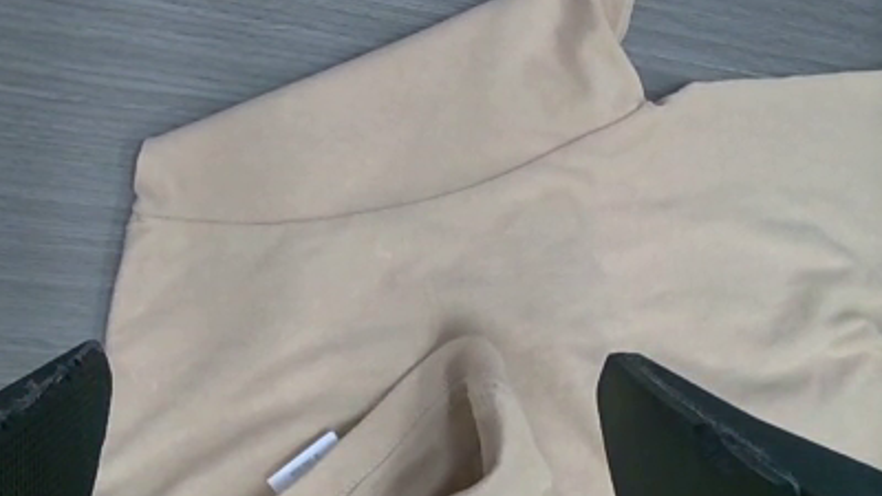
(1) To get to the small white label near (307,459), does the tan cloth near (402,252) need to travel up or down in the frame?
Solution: down
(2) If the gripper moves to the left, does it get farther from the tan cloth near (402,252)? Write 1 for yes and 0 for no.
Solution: 1
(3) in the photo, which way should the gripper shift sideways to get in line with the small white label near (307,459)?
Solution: left
